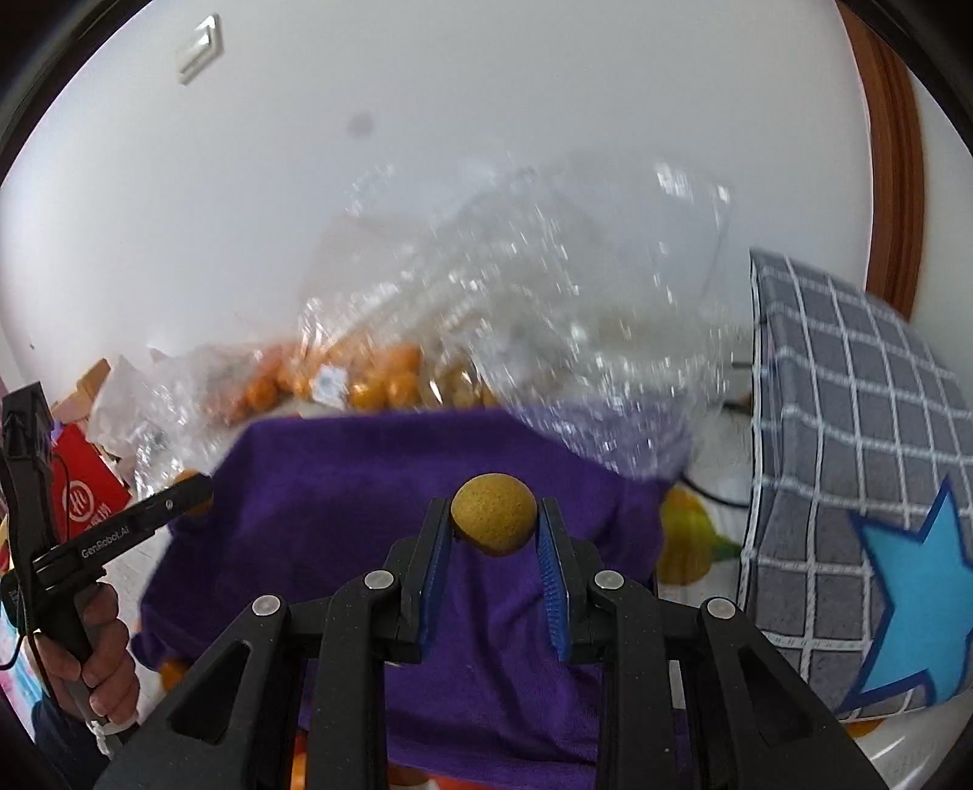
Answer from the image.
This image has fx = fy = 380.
Seen from the camera, of the purple cloth and the small yellow-brown fruit seen at (494, 511) the further one is the purple cloth.
The small yellow-brown fruit seen at (494, 511) is approximately 27 mm in width.
